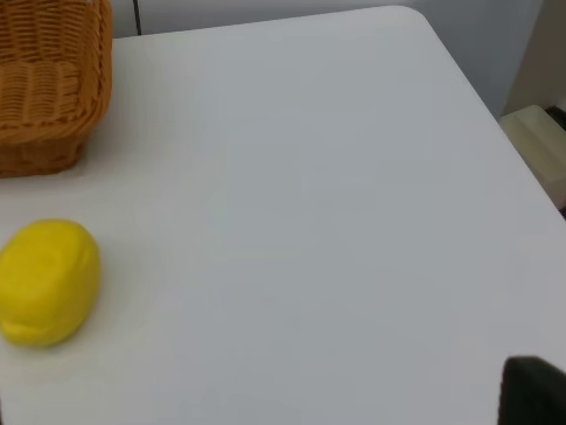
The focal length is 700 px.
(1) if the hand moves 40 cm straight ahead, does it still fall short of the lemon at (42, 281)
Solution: no
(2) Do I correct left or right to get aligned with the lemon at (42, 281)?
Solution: left
